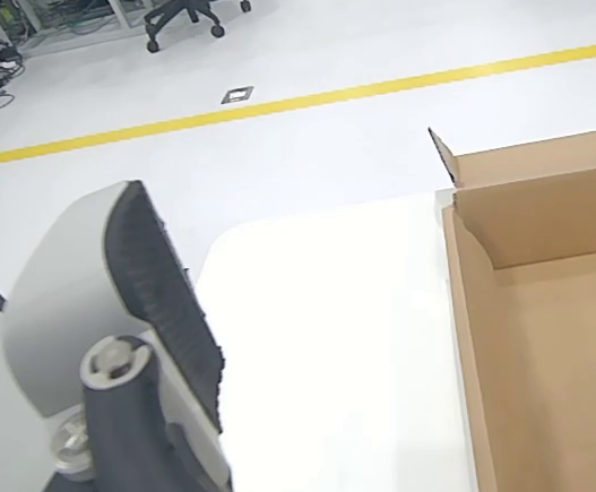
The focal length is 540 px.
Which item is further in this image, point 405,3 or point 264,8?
point 264,8

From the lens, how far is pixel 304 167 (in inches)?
72.59

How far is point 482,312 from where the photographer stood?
0.304 m

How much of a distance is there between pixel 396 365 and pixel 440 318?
49 mm

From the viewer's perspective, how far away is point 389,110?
1941 mm

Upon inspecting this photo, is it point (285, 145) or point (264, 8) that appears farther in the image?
point (264, 8)

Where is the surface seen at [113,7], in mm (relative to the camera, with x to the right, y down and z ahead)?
(-1068, -1388, 3325)

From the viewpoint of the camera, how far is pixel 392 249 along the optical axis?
446 millimetres

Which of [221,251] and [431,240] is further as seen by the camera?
[221,251]

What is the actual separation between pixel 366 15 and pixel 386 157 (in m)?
1.242

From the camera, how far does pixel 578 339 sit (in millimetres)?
317

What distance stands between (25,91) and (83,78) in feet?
1.152

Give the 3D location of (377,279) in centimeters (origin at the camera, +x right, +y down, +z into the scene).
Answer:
(6.2, 2.7, 43.0)

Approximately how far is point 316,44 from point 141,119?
84.3cm

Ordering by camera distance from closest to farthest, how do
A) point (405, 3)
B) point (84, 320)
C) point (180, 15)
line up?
1. point (84, 320)
2. point (405, 3)
3. point (180, 15)

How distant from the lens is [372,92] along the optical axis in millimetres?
2074

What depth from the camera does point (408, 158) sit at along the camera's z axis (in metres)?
1.706

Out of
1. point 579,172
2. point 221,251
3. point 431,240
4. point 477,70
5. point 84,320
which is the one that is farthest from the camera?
point 477,70

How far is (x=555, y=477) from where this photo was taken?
26.7cm

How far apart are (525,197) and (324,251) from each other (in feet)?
0.590

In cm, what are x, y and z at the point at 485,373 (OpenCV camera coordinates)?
(9.3, 6.5, 26.2)

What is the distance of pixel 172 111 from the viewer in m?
2.450

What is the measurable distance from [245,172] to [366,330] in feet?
5.183
